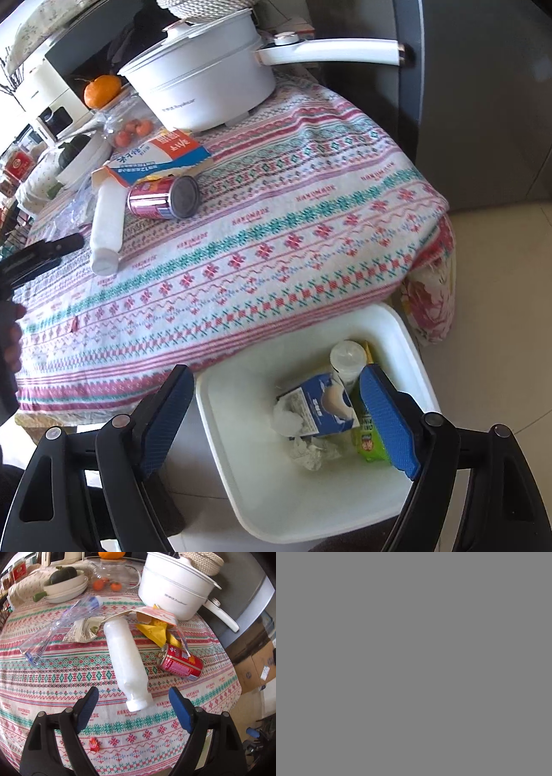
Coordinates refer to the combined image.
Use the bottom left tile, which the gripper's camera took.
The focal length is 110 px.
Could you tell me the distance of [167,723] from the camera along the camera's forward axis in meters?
0.160

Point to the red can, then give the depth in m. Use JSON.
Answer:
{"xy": [181, 664], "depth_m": 0.171}

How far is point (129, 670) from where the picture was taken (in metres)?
0.151

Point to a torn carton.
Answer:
[155,614]

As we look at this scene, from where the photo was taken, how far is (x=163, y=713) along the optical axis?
0.168m

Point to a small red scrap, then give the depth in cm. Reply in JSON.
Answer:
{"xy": [94, 744], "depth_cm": 11.8}

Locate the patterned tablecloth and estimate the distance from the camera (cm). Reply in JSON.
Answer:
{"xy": [52, 676], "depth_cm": 15.2}

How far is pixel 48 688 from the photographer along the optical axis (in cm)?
13.9

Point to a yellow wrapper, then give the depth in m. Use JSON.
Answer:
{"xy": [155, 631], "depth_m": 0.214}

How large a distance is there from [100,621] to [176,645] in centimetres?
17.7

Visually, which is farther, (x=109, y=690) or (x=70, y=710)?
(x=109, y=690)

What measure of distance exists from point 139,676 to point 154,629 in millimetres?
114

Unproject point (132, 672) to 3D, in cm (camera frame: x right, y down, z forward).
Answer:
(-0.1, 1.7, 15.1)

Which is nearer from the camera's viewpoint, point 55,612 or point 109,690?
point 109,690

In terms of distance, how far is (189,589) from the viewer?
0.606 ft

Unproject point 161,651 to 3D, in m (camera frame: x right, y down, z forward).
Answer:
(0.056, -0.018, 0.205)

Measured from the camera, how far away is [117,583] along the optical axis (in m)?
0.288

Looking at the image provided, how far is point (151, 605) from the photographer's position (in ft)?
0.898

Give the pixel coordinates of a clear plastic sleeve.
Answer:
(57, 629)

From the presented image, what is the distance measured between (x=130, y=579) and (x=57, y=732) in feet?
1.460

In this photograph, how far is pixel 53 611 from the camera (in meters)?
0.222

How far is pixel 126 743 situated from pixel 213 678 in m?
0.260

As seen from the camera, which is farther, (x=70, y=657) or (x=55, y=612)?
(x=55, y=612)
